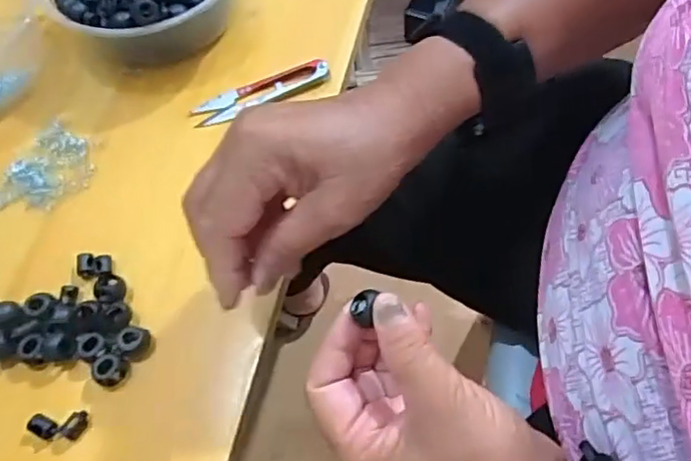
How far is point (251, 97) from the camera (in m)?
0.45
